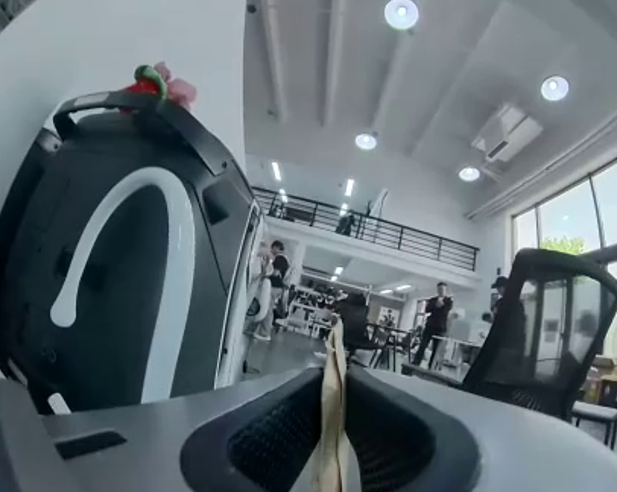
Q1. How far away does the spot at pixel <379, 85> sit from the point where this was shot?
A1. Approx. 4.843m

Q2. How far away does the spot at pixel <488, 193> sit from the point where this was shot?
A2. Approx. 5.328m

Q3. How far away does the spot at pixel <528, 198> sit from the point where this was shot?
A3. Approx. 4.146m

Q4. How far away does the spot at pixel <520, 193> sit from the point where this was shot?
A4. Approx. 4.355m

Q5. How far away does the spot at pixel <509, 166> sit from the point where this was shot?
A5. Approx. 4.552m

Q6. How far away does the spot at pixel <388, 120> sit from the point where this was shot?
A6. Approx. 5.544m

